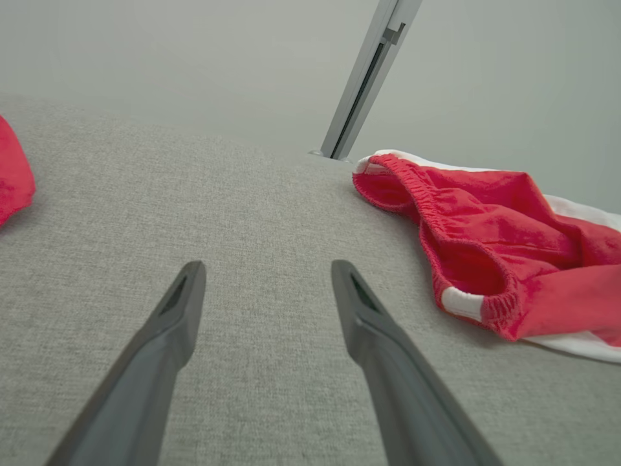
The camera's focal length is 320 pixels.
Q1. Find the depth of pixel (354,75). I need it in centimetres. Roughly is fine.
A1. 62 centimetres.

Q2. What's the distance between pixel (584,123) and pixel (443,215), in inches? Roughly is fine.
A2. 30 inches.

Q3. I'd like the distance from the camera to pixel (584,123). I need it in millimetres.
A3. 756 millimetres.

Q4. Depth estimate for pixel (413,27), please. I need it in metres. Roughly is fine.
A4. 0.58 metres.

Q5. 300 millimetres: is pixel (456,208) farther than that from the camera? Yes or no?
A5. No.

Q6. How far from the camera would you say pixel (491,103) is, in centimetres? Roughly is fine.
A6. 69 centimetres.

